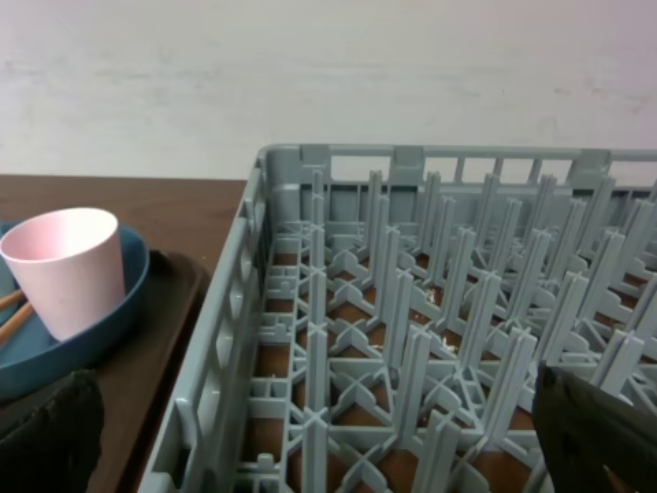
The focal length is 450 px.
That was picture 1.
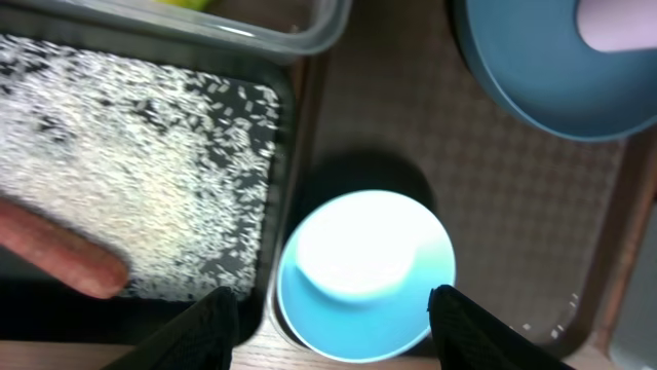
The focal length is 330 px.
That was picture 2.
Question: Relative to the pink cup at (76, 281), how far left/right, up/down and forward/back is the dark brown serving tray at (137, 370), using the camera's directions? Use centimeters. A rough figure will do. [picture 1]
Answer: Right 3 cm; down 6 cm; forward 2 cm

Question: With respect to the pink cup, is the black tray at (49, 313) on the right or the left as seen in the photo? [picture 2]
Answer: Left

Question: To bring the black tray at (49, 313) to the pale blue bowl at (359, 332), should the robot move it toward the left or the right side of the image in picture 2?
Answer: Right

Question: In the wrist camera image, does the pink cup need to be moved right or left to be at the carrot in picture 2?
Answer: Left

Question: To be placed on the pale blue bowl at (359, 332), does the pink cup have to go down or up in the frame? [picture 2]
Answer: Down

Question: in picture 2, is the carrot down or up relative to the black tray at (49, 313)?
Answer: Up

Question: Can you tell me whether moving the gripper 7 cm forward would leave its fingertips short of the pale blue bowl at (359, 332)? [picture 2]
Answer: Yes

